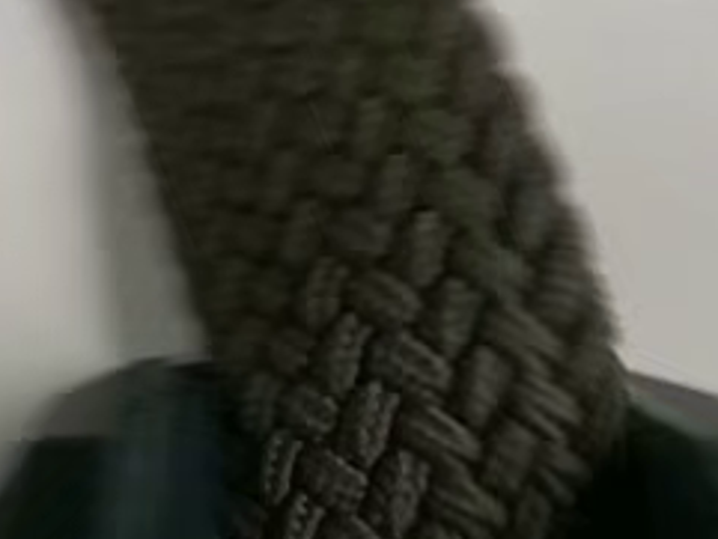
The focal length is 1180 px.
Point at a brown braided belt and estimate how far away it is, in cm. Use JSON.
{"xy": [397, 290], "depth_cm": 7.7}
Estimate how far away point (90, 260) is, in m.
0.10
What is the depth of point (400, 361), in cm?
7.7
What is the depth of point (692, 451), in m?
0.07
